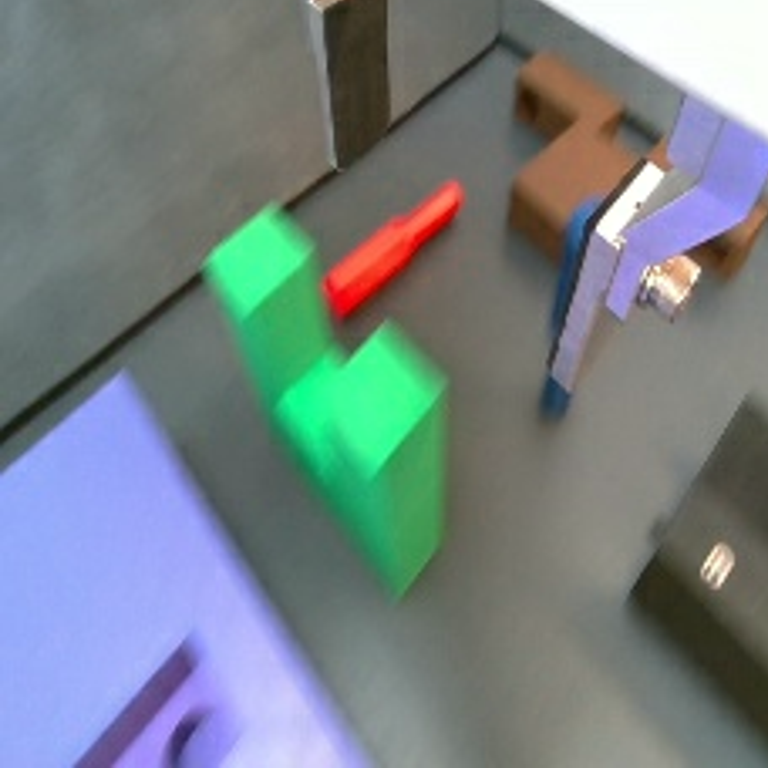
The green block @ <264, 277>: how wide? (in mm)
It measures about 36 mm.

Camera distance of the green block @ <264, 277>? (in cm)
It's roughly 20.1 cm from the lens.

